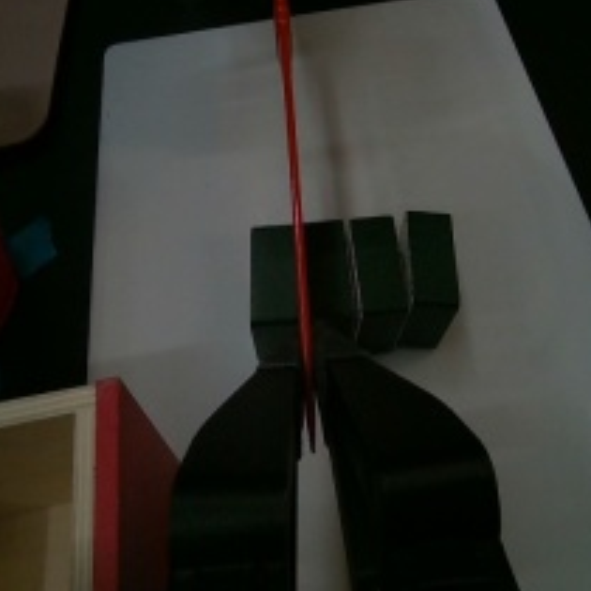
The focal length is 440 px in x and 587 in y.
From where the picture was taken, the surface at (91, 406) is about 4.7 inches away.
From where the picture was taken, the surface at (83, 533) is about 4.2 inches away.
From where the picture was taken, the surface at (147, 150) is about 10.5 inches away.
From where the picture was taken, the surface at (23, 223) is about 9.9 inches away.
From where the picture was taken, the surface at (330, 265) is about 7.4 inches away.
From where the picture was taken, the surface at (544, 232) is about 9.2 inches away.
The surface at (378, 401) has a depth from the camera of 3.7 inches.
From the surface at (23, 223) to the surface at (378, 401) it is 9.5 inches.
